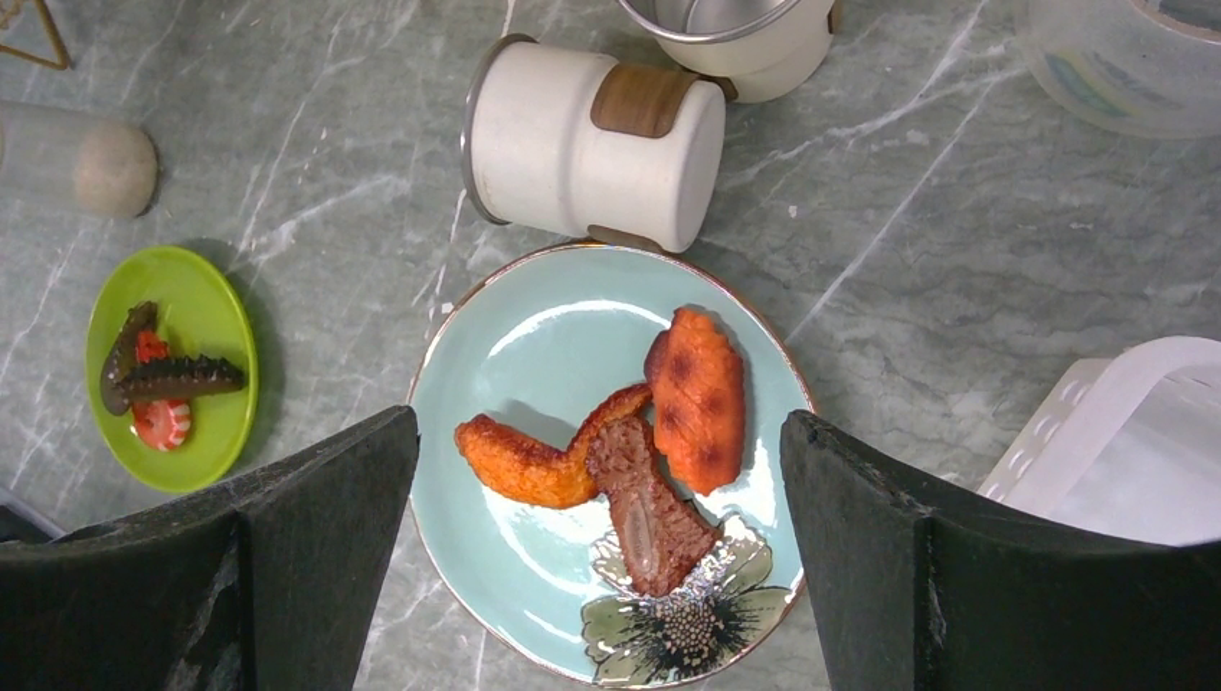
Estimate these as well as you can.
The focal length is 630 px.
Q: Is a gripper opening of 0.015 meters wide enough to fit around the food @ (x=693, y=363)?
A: No
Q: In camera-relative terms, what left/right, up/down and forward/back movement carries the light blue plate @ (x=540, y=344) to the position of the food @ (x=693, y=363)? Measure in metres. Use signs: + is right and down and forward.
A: +0.067, +0.007, -0.043
